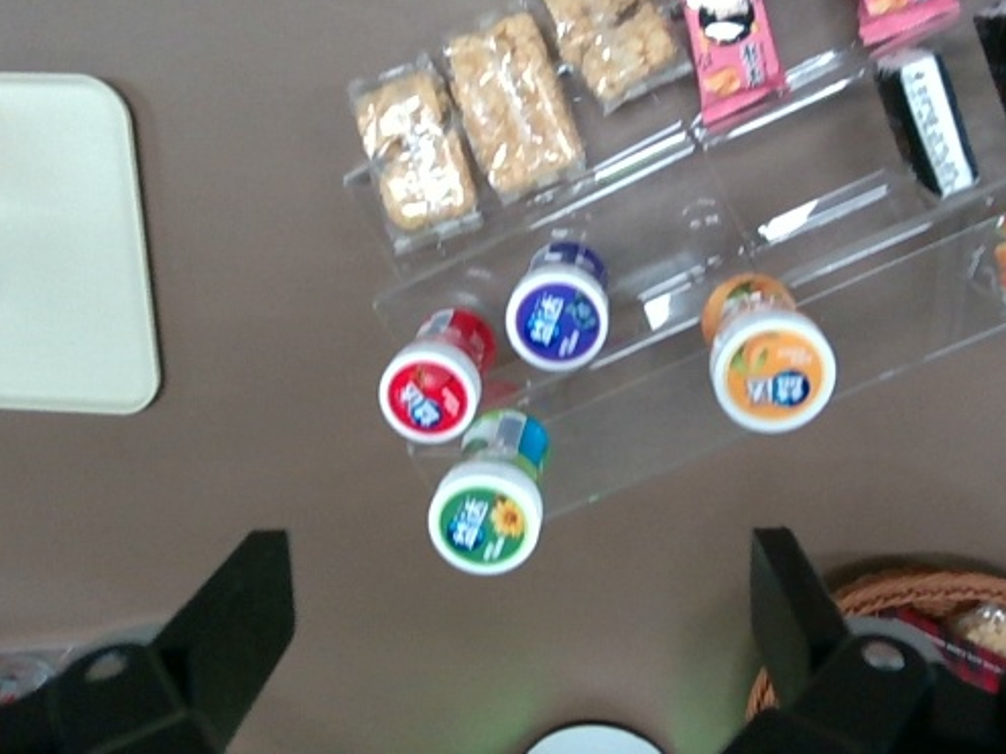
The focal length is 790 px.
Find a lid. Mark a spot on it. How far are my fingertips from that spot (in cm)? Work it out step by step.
Where the fingertips would meet: at (528, 536), depth ≈ 15.5 cm
Lid: at (484, 511), depth ≈ 37.9 cm
Forward = object depth - fingertip depth = 37.9 - 15.5 = 22.4 cm
Right of the fingertips ≈ -3.5 cm
Down from the fingertips ≈ 6.5 cm
Total distance = sqrt(forward^2 + right^2 + down^2) = sqrt(22.4^2 + (-3.5)^2 + 6.5^2) = 23.6 cm
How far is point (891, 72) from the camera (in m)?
0.41
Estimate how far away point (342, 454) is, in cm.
63.5
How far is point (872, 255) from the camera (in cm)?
56.2
